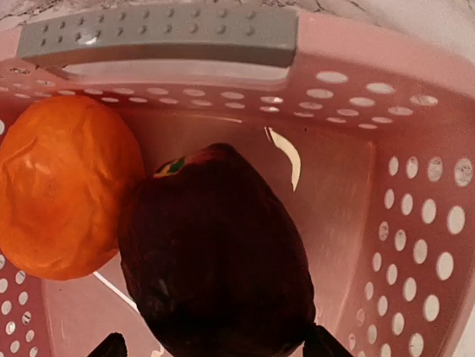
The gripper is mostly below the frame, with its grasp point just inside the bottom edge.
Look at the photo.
the orange ball near (60, 186) vertical misalignment, end effector frame ... 0.049 meters up
the grey handle near (158, 34) left/right of gripper ... Left
Cam view up-or-down from the tool axis for the dark purple fruit near (216, 262) ... Up
required lateral move for the orange ball near (60, 186) ... Left
